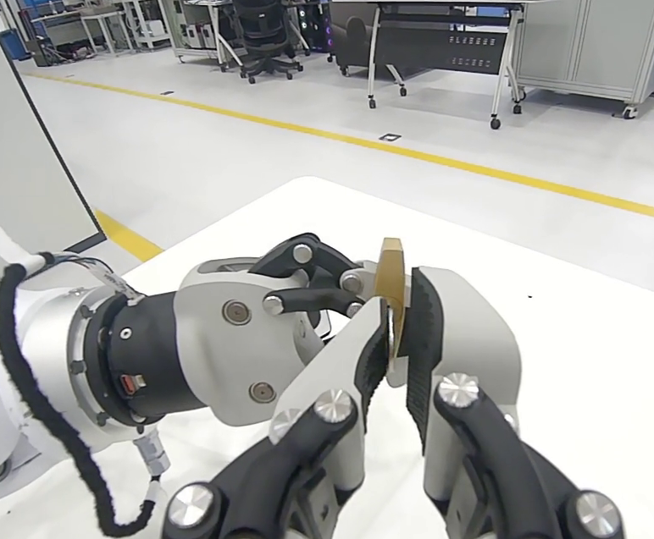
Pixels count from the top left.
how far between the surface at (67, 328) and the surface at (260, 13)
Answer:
4.58 meters
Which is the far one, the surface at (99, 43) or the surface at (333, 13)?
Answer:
the surface at (99, 43)
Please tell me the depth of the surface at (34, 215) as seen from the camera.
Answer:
1.77 meters
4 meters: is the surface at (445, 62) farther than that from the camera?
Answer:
no
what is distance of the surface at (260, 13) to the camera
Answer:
4.00 meters
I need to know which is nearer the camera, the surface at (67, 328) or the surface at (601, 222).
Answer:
the surface at (67, 328)
